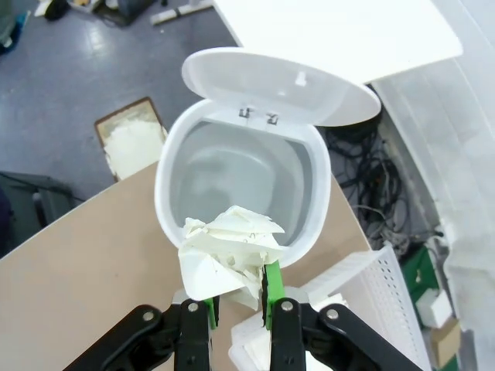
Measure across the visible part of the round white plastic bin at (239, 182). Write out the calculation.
Actual span ≈ 13.0 cm
Opposite edges: (168, 137), (330, 177)
Apparent span = √((330 − 168)² + (177 − 137)²) = 167 px
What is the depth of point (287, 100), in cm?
16.7
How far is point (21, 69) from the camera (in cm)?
109.0
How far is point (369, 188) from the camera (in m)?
1.349
